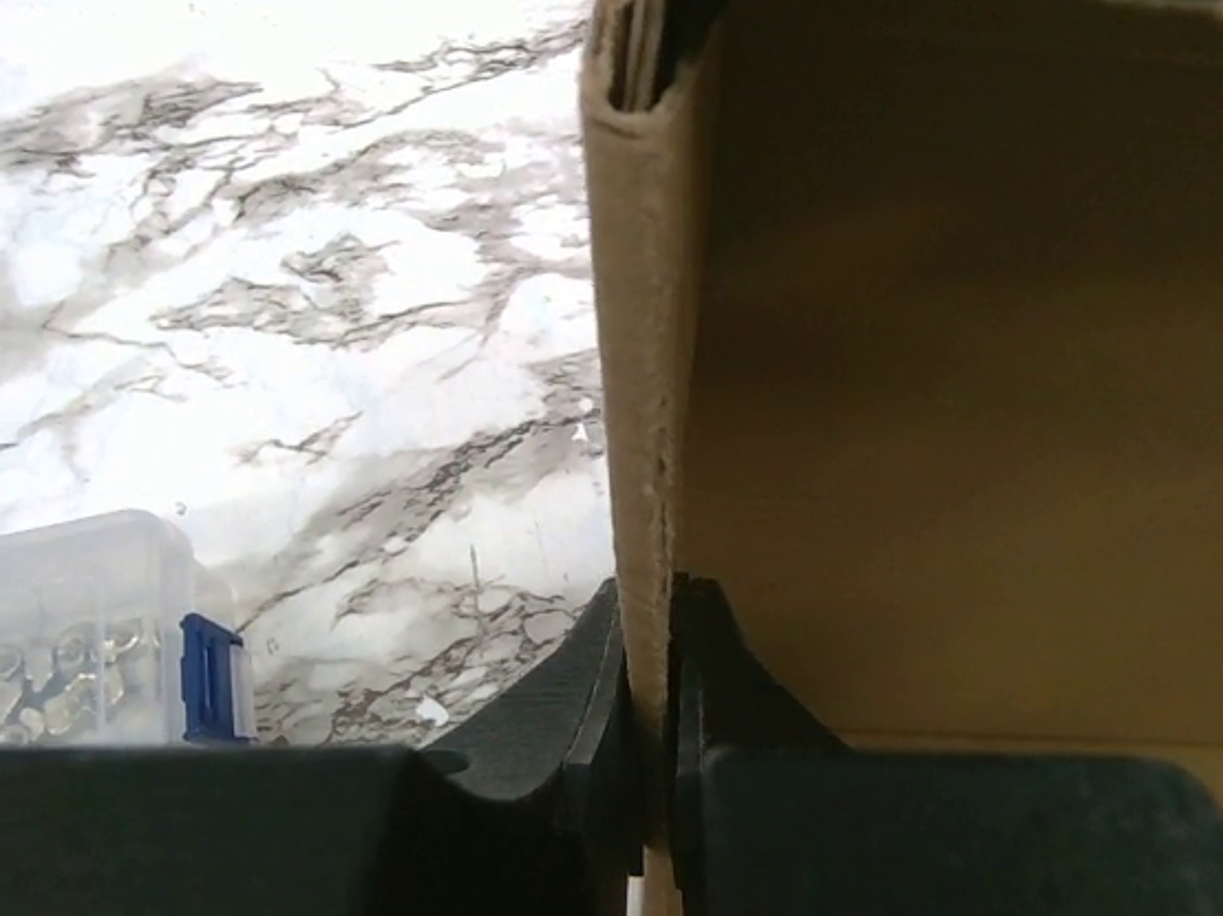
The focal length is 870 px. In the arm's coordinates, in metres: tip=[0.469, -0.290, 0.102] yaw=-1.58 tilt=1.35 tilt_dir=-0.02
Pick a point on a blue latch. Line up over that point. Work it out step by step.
Blue latch: at (208, 645)
Spot straight below the gripper: (665, 599)
Offset right in the picture ≈ -0.098 m
Offset up in the picture ≈ 0.003 m
Picture right, in the arm's axes = (cos(yaw), sin(yaw)) = (cos(-1.58), sin(-1.58)) = (-0.009, -1.000)
Picture up, in the arm's axes = (-sin(yaw), cos(yaw)) = (1.000, -0.009)
Move = offset right * picture right + offset up * picture up = -0.098 * (-0.009, -1.000) + 0.003 * (1.000, -0.009) = (0.004, 0.098) m
Goal = tip + move = (0.469, -0.290) + (0.004, 0.098) = (0.473, -0.192) m
Distance to move = sqrt(0.004^2 + 0.098^2) = 0.098 m
Already lined up (within 0.02 m)? 0.098 >= 0.02, so no
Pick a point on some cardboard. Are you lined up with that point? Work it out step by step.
Cardboard: at (998, 257)
Spot straight below the gripper: (665, 599)
Offset right in the picture ≈ 0.046 m
Offset up in the picture ≈ 0.032 m
Picture right, in the arm's axes = (cos(yaw), sin(yaw)) = (cos(-1.58), sin(-1.58)) = (-0.009, -1.000)
Picture up, in the arm's axes = (-sin(yaw), cos(yaw)) = (1.000, -0.009)
Move = offset right * picture right + offset up * picture up = 0.046 * (-0.009, -1.000) + 0.032 * (1.000, -0.009) = (0.032, -0.046) m
Goal = tip + move = (0.469, -0.290) + (0.032, -0.046) = (0.501, -0.336) m
Distance to move = sqrt(0.032^2 + (-0.046)^2) = 0.056 m
Lined up (within 0.02 m)? 0.056 >= 0.02, so no
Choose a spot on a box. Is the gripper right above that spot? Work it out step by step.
Box: at (115, 650)
Spot straight below the gripper: (665, 599)
Offset right in the picture ≈ -0.136 m
Offset up in the picture ≈ 0.010 m, after correcting for the viewing angle (in raw pixels, the point is below the landing spot)
Picture right, in the arm's axes = (cos(yaw), sin(yaw)) = (cos(-1.58), sin(-1.58)) = (-0.009, -1.000)
Picture up, in the arm's axes = (-sin(yaw), cos(yaw)) = (1.000, -0.009)
Move = offset right * picture right + offset up * picture up = -0.136 * (-0.009, -1.000) + 0.010 * (1.000, -0.009) = (0.011, 0.136) m
Goal = tip + move = (0.469, -0.290) + (0.011, 0.136) = (0.480, -0.154) m
Distance to move = sqrt(0.011^2 + 0.136^2) = 0.136 m
Lined up (within 0.02 m)? 0.136 >= 0.02, so no
